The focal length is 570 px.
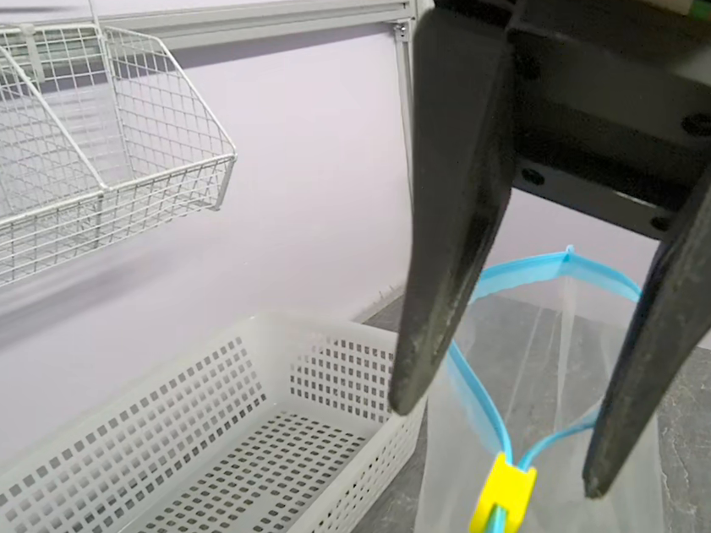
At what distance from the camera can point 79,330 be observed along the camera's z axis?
0.62 meters

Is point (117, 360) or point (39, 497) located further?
point (117, 360)

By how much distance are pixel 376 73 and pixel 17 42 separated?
45.7cm

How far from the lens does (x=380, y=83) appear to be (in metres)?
0.87

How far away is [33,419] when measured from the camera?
599 mm

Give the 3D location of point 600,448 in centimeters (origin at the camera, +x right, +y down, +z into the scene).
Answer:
(5.1, 3.5, 10.8)

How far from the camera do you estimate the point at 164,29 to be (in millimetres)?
601

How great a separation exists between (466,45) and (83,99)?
524 millimetres

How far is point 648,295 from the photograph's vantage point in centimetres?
11.2

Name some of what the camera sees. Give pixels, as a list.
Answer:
- yellow slider (512, 500)

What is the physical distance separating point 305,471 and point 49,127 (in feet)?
1.18

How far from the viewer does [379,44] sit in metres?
0.85

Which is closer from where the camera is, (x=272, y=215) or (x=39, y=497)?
(x=39, y=497)

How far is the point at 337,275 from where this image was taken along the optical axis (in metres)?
0.86

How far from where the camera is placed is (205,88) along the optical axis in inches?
26.47

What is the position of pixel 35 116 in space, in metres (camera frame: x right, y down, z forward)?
(-0.249, -0.111, 0.547)

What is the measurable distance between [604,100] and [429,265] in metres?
0.05

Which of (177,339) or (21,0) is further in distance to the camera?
(177,339)
